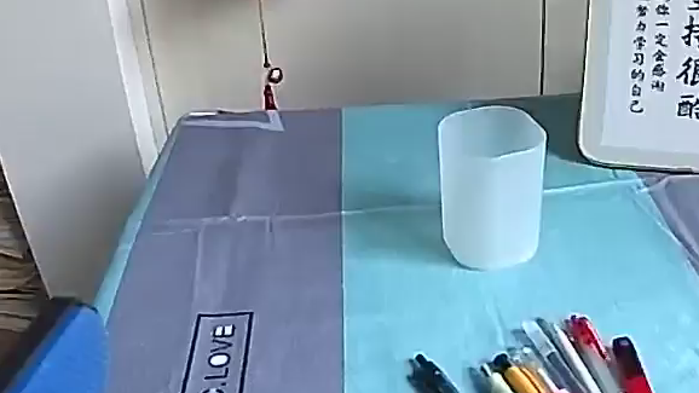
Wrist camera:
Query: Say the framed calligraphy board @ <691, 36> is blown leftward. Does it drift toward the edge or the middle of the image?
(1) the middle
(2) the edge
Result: (1)
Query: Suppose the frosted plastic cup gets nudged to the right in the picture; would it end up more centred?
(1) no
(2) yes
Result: (1)
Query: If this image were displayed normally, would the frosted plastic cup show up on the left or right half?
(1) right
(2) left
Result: (1)
